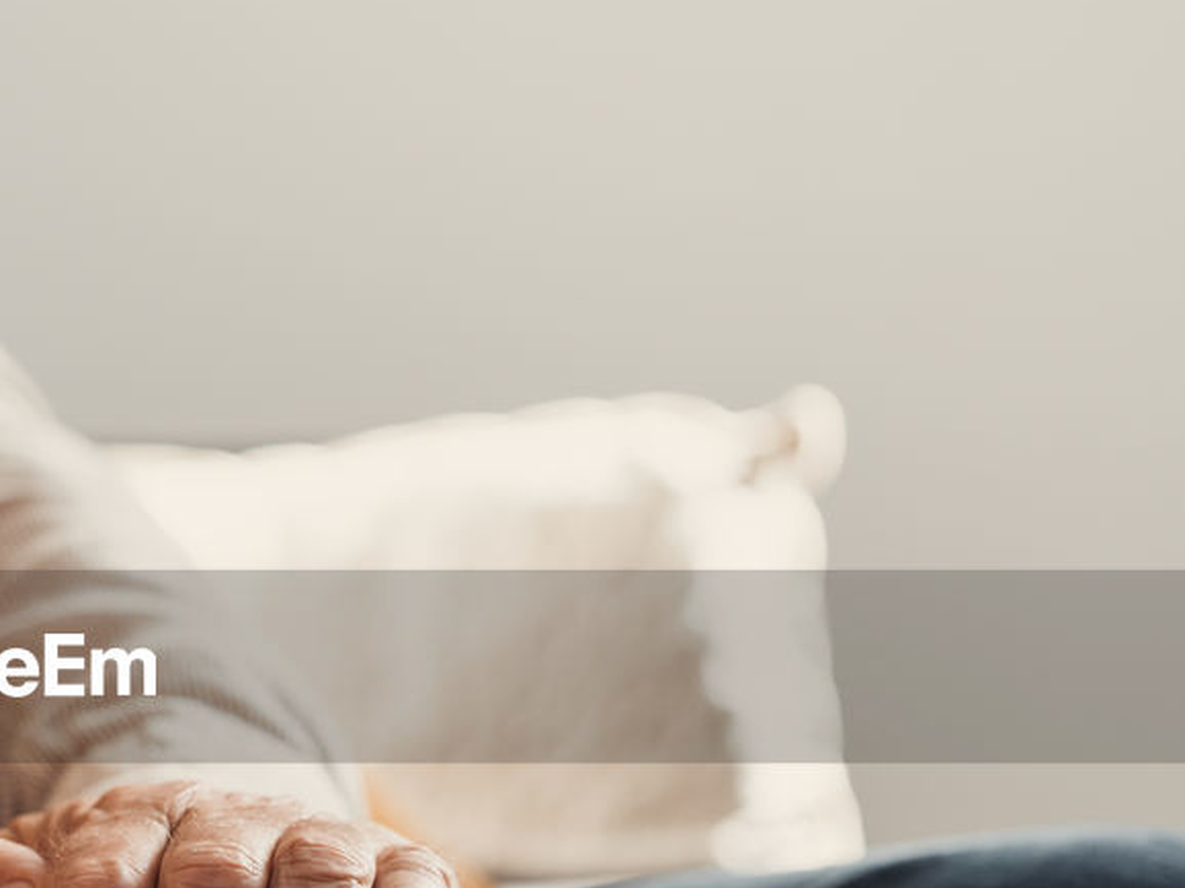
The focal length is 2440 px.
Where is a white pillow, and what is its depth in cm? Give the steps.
Location: (566, 523)
Opposite edges: (115, 452), (835, 741)
Apparent span = √((835 - 115)² + (741 - 452)²) = 776 px
Real span ≈ 27.4 cm
Depth = focal length × real span / apparent span = 2440 × 27.4 / 776 = 86.2 cm
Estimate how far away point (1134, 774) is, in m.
1.109
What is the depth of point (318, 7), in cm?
108.7
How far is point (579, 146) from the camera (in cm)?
108.9
